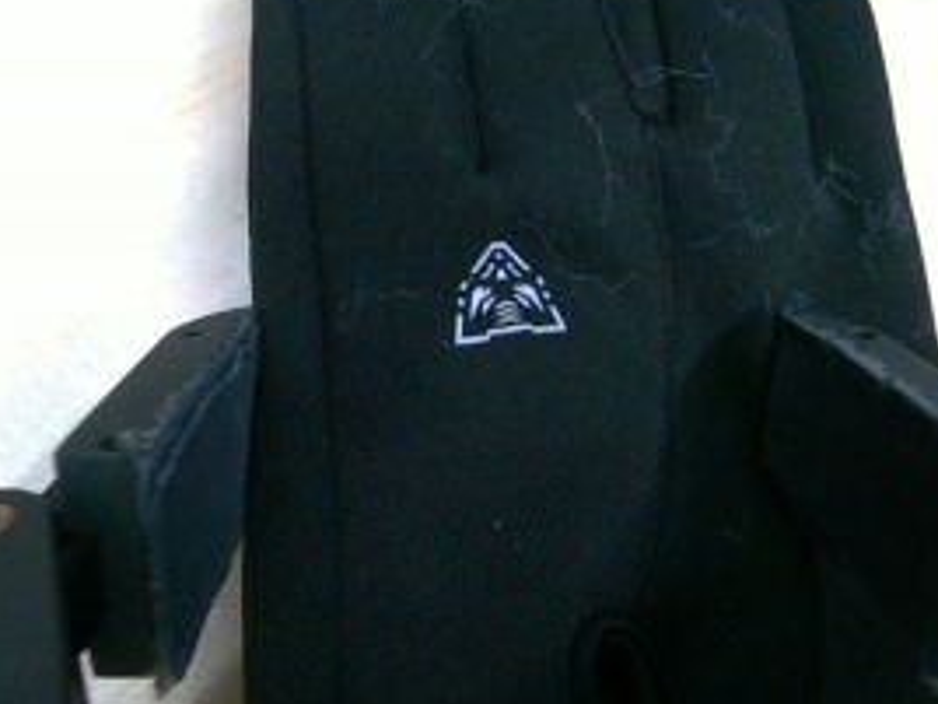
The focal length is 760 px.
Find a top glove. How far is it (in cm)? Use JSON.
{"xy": [530, 327], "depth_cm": 9.6}
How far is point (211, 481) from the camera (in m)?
0.078
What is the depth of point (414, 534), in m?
0.087
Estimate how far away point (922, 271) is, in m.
0.110
